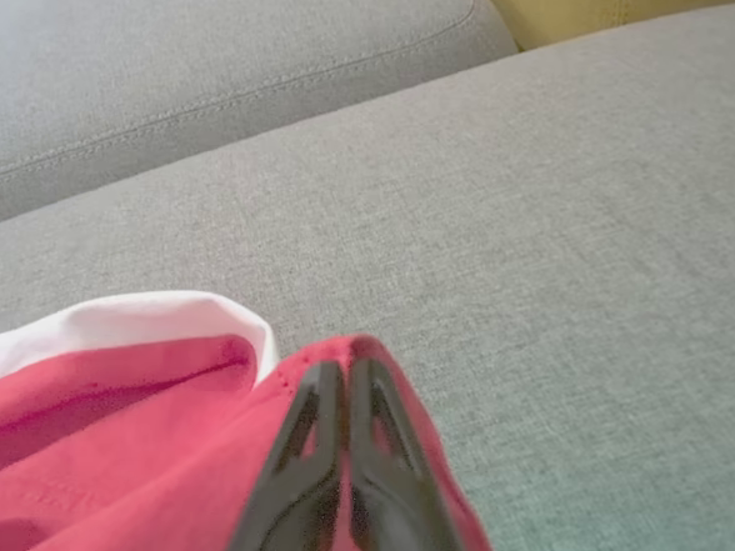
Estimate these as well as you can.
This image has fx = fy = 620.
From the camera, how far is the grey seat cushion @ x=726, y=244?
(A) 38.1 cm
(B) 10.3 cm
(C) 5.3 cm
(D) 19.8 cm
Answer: D
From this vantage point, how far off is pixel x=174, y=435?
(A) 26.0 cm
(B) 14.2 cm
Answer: B
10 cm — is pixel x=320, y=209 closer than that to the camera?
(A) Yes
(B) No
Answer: B
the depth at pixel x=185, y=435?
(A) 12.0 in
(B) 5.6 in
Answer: B
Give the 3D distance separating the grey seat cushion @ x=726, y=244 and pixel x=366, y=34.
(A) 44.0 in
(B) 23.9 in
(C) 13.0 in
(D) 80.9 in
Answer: C
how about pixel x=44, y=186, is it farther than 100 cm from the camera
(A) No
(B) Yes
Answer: A
